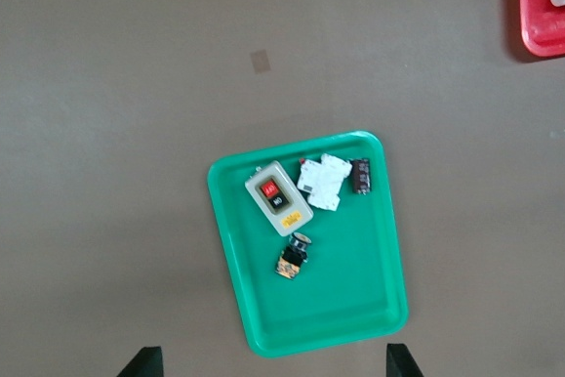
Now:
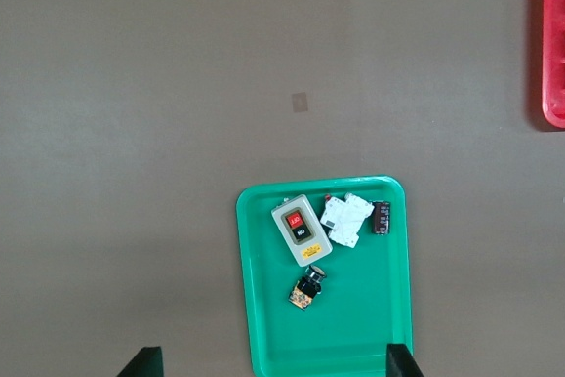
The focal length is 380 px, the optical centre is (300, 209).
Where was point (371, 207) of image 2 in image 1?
[349, 166]
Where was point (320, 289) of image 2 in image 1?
[306, 257]
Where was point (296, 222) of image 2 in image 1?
[271, 191]
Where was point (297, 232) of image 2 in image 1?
[273, 202]
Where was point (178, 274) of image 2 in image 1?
[158, 259]
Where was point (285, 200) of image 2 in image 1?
[257, 169]
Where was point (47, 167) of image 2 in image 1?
[0, 164]
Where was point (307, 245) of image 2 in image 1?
[286, 214]
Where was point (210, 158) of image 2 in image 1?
[173, 134]
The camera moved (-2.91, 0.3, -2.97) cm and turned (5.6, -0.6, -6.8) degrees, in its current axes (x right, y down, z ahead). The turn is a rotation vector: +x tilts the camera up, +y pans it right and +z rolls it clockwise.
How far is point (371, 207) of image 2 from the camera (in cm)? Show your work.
Match in image 1: (349, 166)
Lens distortion: small
Corrected for the turn = (349, 166) rotated by (-5.6, 0.6, 6.8) degrees = (355, 210)
Disparity in x = 355 - 371 = -16 px
Pixels from centre = 355 - 300 = 55 px
Depth = (focal length * move right - pixels from centre * move ahead) / disparity = (380 * (-2.91) - 55 * (-2.97)) / (-16) = (-1105.8 - (-163.35)) / (-16) = -942.45 / (-16) = 58.9 cm
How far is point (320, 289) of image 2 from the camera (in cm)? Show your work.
Match in image 1: (306, 257)
Lens distortion: small
Corrected for the turn = (306, 257) rotated by (-5.6, 0.6, 6.8) degrees = (302, 296)
Disparity in x = 302 - 320 = -18 px
Pixels from centre = 302 - 300 = 2 px
Depth = (focal length * move right - pixels from centre * move ahead) / disparity = (380 * (-2.91) - 2 * (-2.97)) / (-18) = (-1105.8 - (-5.94)) / (-18) = -1099.86 / (-18) = 61.1 cm
